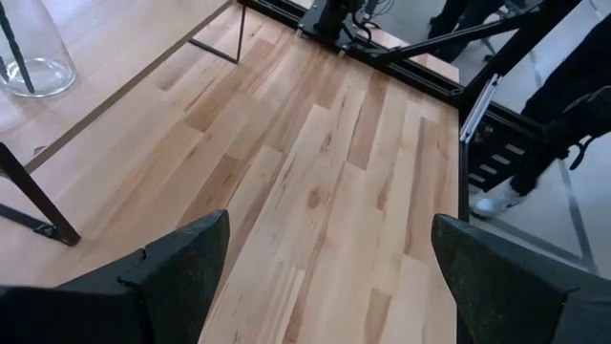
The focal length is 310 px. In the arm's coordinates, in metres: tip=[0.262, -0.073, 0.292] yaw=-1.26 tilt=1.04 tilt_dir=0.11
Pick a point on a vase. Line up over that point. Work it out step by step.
Vase: at (36, 66)
Spot straight below the gripper: below the picture
Offset right in the picture: about -0.210 m
Offset up in the picture: about 0.178 m
Picture right, in the arm's axes = (cos(yaw), sin(yaw)) = (cos(-1.26), sin(-1.26)) = (0.306, -0.952)
Picture up, in the arm's axes = (-sin(yaw), cos(yaw)) = (0.952, 0.306)
Move = offset right * picture right + offset up * picture up = -0.210 * (0.306, -0.952) + 0.178 * (0.952, 0.306) = (0.105, 0.254) m
Target = tip + move = (0.262, -0.073) + (0.105, 0.254) = (0.367, 0.181) m
Distance to move = sqrt(0.105^2 + 0.254^2) = 0.275 m
Already lined up (within 0.02 m)? 0.275 >= 0.02, so no
